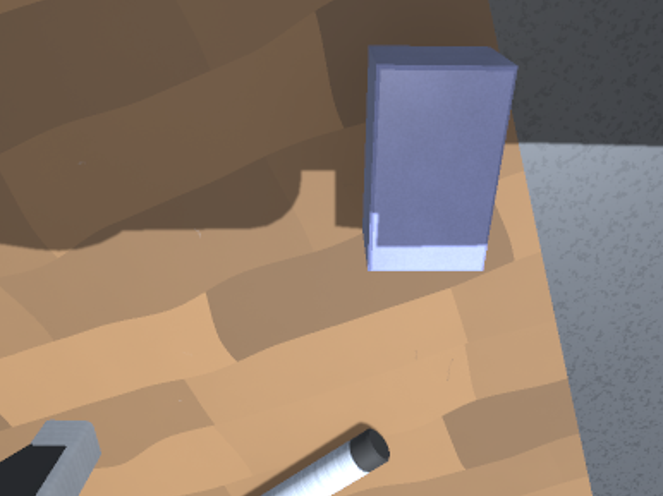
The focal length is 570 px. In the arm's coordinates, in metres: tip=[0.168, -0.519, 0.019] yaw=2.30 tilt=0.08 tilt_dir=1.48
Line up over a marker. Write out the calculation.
Marker: pixel (308, 488)
Going straight down, the gripper lands at: (377, 240)
Error right in the image: about -0.025 m
Error up in the image: about -0.127 m
Image right, in the arm's axes = (cos(yaw), sin(yaw)) = (cos(2.30), sin(2.30)) = (-0.666, 0.746)
Image up, in the arm's axes = (-sin(yaw), cos(yaw)) = (-0.746, -0.666)
Move = error right * image right + error up * image up = -0.025 * (-0.666, 0.746) + (-0.127) * (-0.746, -0.666) = (0.111, 0.066) m
Target = tip + move = (0.168, -0.519) + (0.111, 0.066) = (0.279, -0.453) m
Length of the move = sqrt(0.111^2 + 0.066^2) = 0.129 m
Already lined up (within 0.02 m)? 0.129 >= 0.02, so no
